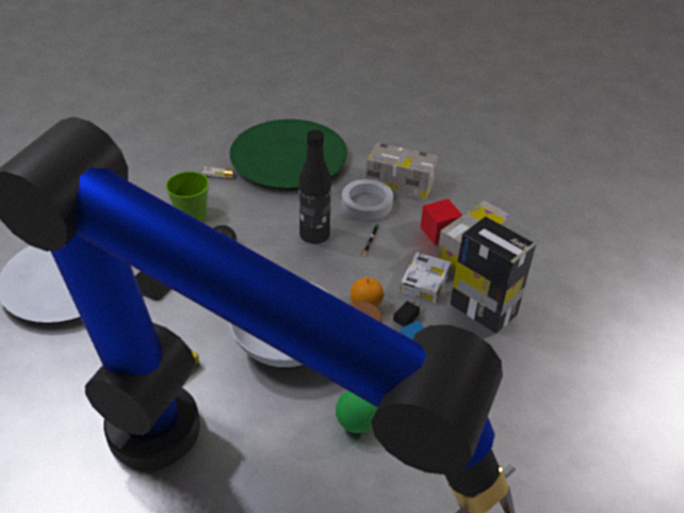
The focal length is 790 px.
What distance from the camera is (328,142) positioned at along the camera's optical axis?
1761 mm

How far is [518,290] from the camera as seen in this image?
52.67 inches

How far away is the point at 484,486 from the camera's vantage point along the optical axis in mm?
887

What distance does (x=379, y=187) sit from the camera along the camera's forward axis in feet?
5.336

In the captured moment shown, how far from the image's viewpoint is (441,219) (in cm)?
150.2

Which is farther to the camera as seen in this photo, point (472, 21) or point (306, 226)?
point (472, 21)

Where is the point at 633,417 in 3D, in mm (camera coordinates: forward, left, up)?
(1245, -455, -252)

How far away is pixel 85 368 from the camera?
50.49 inches

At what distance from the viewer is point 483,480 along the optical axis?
0.882 metres

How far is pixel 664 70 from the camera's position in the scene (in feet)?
6.720

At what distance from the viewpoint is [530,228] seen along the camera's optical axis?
5.171 ft

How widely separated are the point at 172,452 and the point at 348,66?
3.982ft

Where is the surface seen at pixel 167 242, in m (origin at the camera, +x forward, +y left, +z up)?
(0.847, 0.189, 0.015)

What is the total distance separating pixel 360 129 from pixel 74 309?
2.581 feet

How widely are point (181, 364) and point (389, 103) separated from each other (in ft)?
3.322

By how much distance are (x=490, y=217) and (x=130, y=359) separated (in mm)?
740

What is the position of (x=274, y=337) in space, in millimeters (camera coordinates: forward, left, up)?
(841, 73, -87)

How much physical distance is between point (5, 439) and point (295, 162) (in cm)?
83.2

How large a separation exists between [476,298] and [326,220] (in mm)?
327
